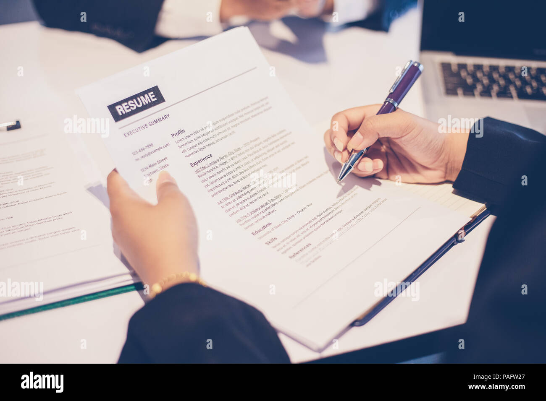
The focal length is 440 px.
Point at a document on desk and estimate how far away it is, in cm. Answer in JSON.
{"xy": [263, 188], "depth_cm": 39.0}
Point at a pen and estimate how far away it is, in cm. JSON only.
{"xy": [387, 107], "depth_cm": 41.9}
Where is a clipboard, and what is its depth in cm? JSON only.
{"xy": [425, 265], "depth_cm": 36.1}
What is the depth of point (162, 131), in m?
0.379
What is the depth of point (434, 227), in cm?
37.1
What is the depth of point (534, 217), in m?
0.394
